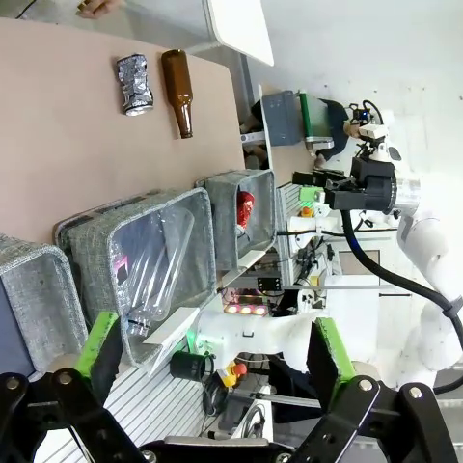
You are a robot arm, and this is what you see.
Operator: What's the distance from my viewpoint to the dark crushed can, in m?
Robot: 0.558 metres
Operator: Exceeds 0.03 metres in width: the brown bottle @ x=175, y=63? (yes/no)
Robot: Yes
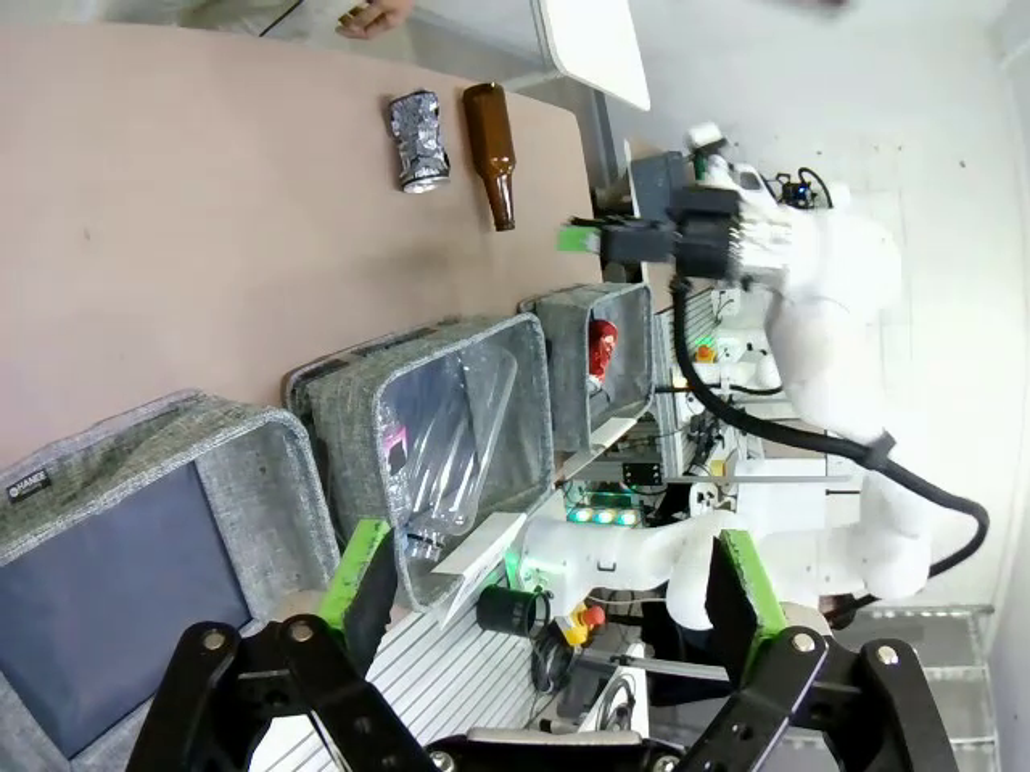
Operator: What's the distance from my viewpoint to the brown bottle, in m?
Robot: 0.672 metres
